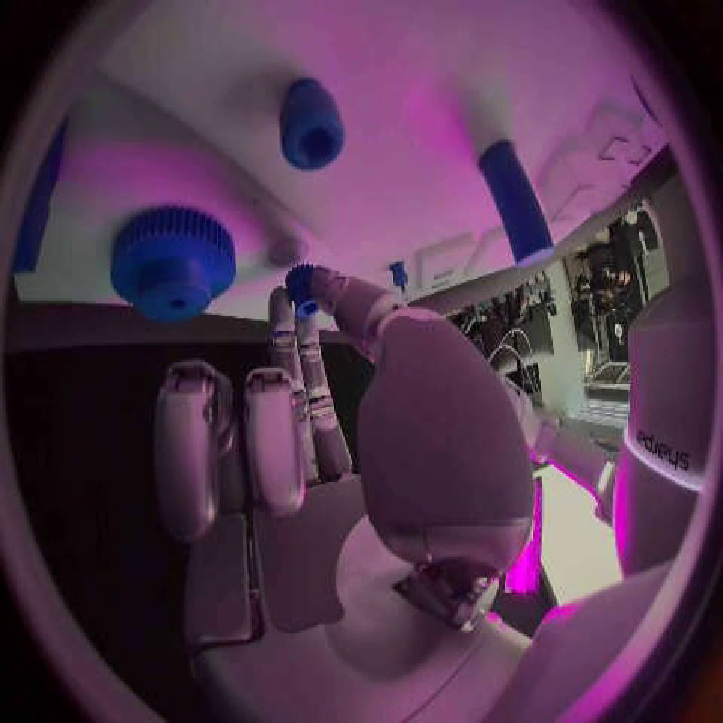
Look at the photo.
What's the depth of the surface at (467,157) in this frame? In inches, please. Roughly 2.3in
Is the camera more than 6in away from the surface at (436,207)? No
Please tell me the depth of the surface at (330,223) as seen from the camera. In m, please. Roughly 0.093m
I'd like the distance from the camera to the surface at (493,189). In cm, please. Roughly 5.5cm
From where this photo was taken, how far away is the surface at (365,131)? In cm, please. Roughly 4.6cm
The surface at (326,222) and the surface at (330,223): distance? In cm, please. Roughly 0.3cm
